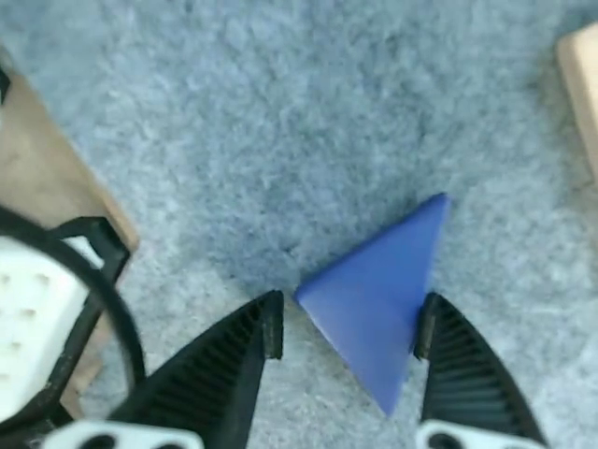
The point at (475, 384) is 34mm above the work surface.
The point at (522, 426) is 44mm above the work surface.
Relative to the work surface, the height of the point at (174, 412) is 42mm.
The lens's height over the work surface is 109mm.
